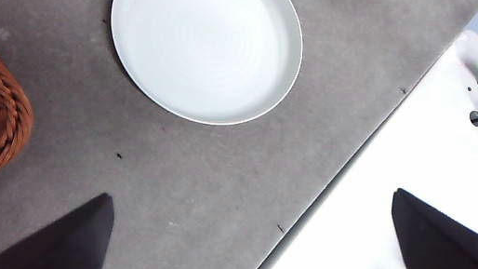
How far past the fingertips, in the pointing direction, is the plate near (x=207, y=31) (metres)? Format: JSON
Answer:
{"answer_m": 0.307}
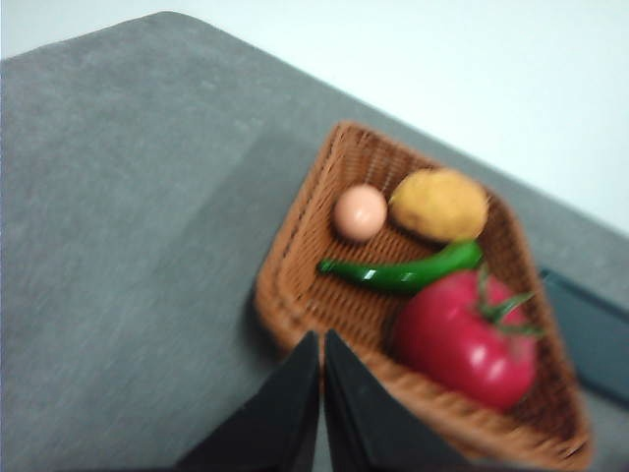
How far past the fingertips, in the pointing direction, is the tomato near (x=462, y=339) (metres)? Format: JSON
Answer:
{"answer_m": 0.098}
